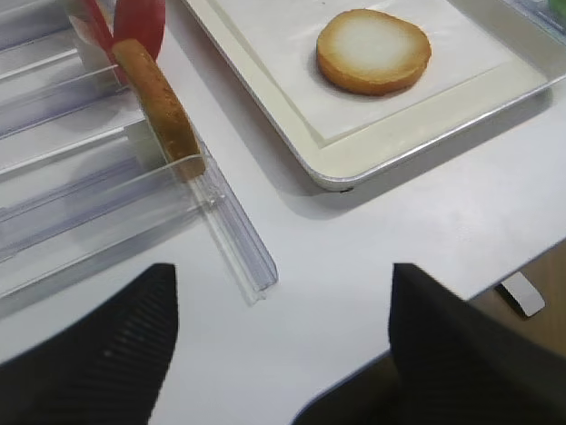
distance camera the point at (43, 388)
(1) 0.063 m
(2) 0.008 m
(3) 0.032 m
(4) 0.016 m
(1)

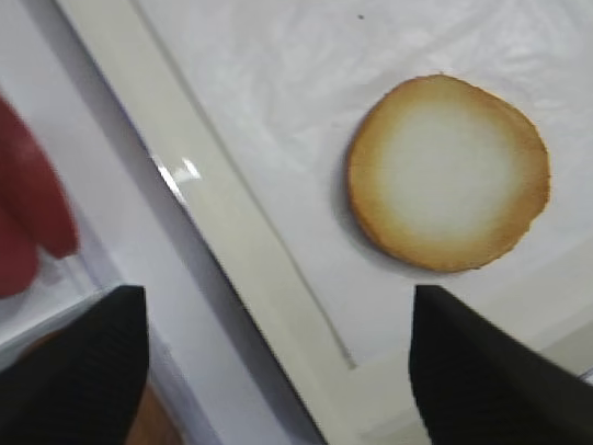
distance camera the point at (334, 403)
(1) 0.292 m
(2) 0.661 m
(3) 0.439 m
(1)

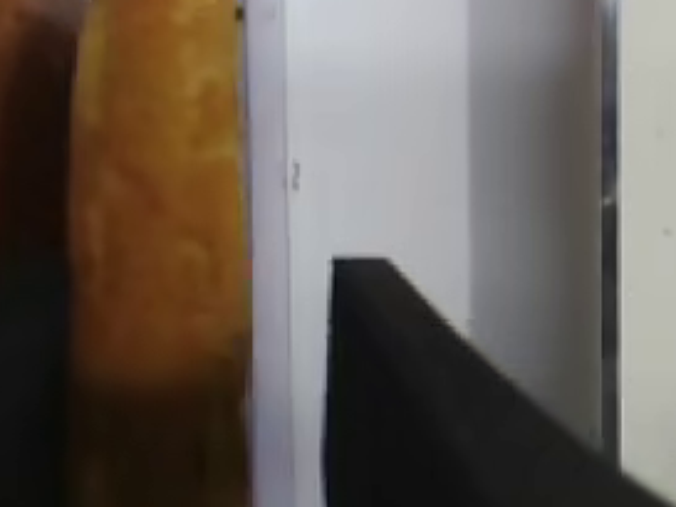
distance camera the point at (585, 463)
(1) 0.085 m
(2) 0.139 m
(1)

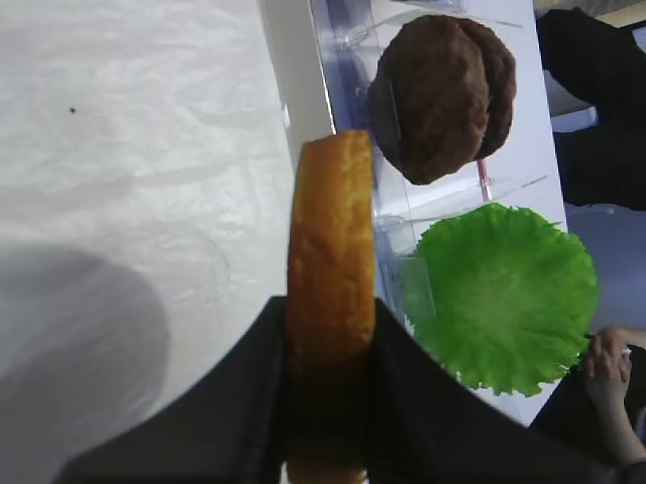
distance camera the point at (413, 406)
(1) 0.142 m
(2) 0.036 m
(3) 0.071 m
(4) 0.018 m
(3)

